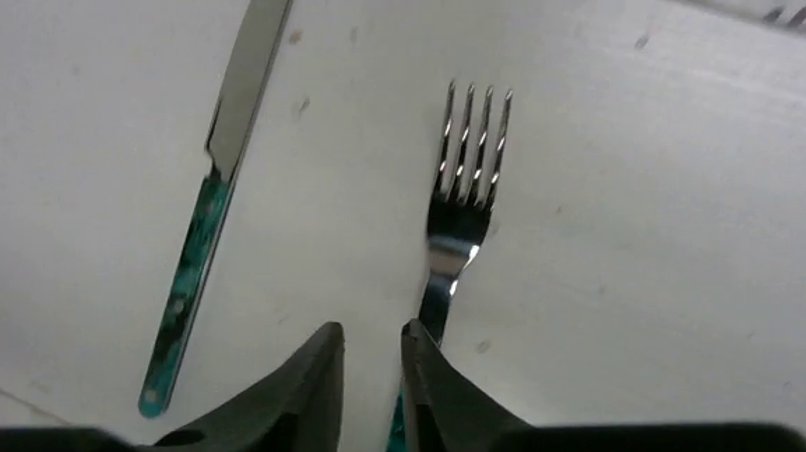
- range to the fork seen at (x=461, y=205): 21 centimeters
- left or right from the jaws to the fork seen at (x=461, y=205): right
- TCP approach offset of the knife seen at (x=259, y=35): 13 centimeters
